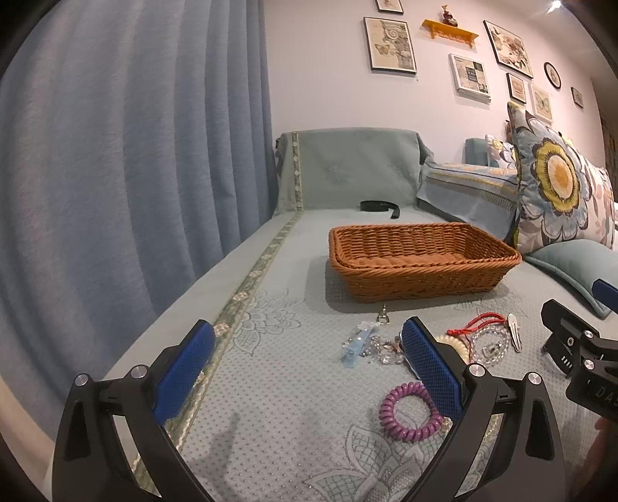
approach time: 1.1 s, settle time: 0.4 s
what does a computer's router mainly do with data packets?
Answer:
forwards them between networks
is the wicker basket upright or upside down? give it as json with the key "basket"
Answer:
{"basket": "upright"}
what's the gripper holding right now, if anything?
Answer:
nothing
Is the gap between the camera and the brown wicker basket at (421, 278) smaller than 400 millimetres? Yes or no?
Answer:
Yes
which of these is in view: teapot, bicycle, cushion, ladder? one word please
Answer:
cushion
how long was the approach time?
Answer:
1.1 s
